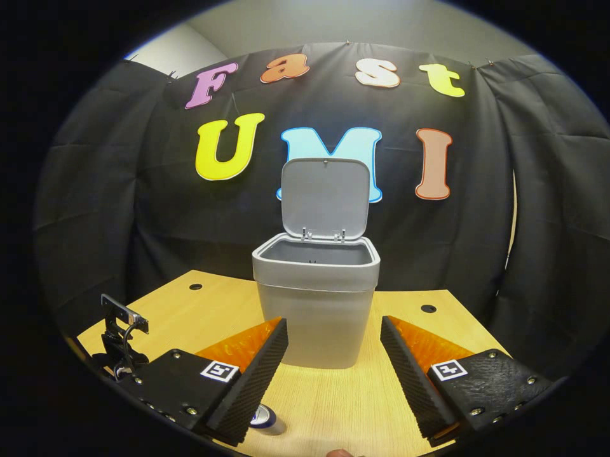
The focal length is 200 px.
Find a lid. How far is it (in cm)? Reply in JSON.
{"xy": [325, 183], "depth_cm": 41.7}
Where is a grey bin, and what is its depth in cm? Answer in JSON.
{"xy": [308, 297], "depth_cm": 27.8}
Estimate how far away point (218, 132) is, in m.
0.599
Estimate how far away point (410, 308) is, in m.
0.599
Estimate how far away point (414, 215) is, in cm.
67.0
